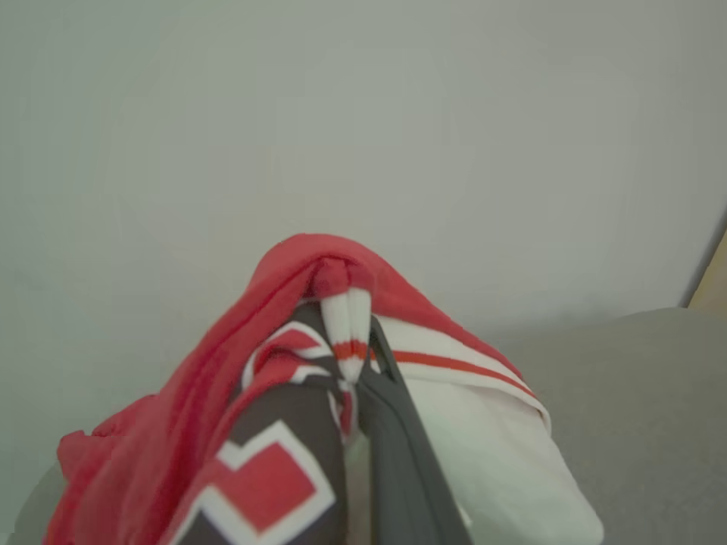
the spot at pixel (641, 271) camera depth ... 728 mm
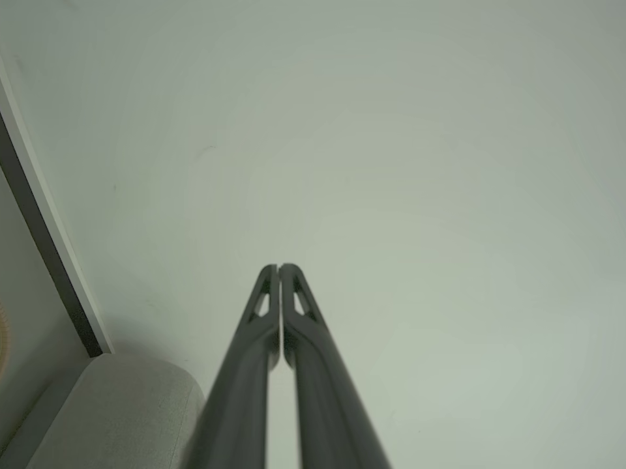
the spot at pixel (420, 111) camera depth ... 523 mm
